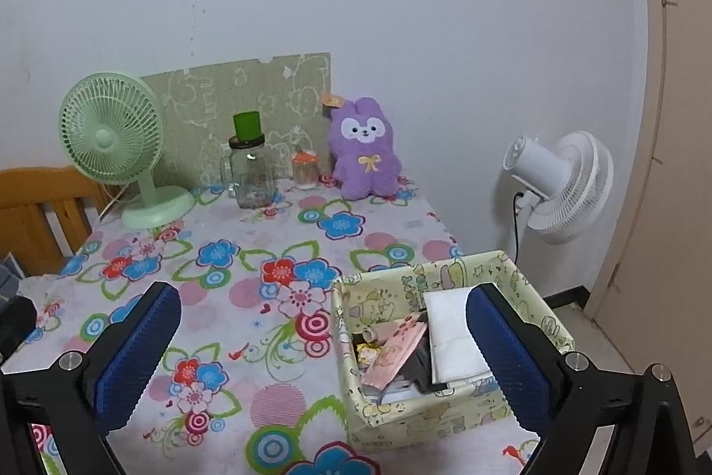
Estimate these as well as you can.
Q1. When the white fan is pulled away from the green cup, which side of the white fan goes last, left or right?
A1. Left

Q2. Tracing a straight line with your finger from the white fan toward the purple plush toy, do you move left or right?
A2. Left

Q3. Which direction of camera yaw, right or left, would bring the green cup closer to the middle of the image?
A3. Left

